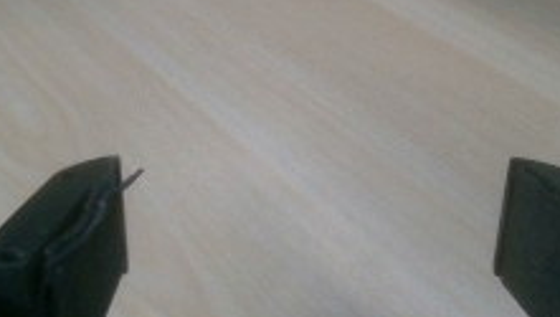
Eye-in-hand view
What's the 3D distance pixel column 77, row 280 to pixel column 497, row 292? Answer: 11.4cm
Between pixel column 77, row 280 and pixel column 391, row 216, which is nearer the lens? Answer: pixel column 77, row 280
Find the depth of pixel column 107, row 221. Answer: 8.4cm
